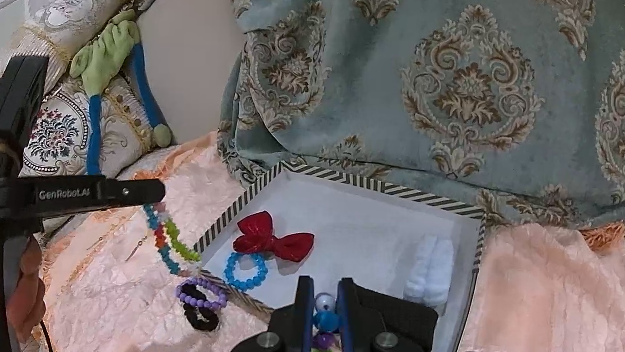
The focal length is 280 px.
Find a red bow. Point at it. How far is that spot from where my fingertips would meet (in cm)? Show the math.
Where the fingertips would meet: at (323, 289), depth: about 12.9 cm
Red bow: at (256, 227), depth: about 36.7 cm
Forward = object depth - fingertip depth = 36.7 - 12.9 = 23.8 cm
Right of the fingertips: about -8.8 cm
Down from the fingertips: about -1.7 cm
Total distance = sqrt(forward^2 + right^2 + down^2) = sqrt(23.8^2 + (-8.8)^2 + (-1.7)^2) = 25.4 cm
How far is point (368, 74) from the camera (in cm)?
39.0
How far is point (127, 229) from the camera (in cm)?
43.9
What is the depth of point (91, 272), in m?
0.355
